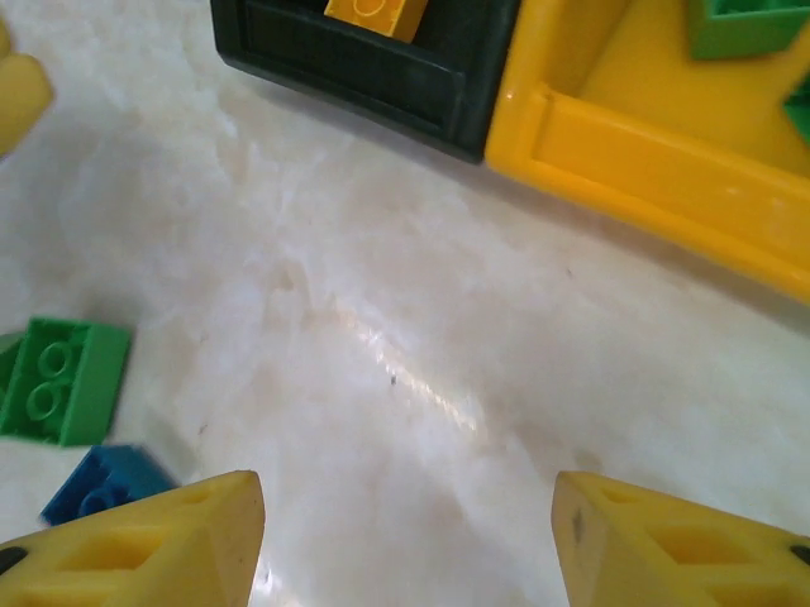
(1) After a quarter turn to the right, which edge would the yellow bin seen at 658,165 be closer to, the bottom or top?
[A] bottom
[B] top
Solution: [A]
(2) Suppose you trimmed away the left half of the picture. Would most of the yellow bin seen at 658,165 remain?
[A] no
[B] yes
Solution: [B]
